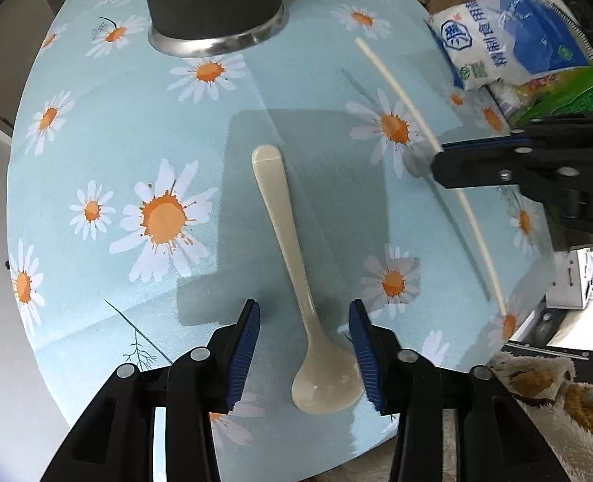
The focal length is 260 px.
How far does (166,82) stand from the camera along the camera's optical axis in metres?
0.136

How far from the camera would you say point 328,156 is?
0.477ft

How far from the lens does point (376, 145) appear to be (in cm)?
15.2

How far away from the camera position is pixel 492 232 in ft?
0.528

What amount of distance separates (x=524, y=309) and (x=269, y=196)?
0.785ft

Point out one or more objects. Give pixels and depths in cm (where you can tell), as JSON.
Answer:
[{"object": "round table", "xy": [96, 139], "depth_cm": 12.4}, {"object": "green packet", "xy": [577, 93]}]

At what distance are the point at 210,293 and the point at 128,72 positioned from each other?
6.92 inches

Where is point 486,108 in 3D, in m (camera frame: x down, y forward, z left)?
(-0.135, 0.181, -0.190)

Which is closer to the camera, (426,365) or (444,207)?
(426,365)

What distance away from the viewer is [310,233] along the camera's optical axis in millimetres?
138

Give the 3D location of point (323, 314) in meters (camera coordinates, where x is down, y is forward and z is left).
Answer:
(0.039, 0.134, -0.014)

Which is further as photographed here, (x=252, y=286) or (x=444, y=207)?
(x=444, y=207)

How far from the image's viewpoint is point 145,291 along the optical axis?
121 mm

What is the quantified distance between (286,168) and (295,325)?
0.280ft

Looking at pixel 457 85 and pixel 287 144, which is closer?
pixel 287 144

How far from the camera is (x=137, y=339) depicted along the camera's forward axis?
11.6 centimetres

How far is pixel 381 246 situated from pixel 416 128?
94mm

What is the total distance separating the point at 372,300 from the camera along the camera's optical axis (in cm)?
13.9
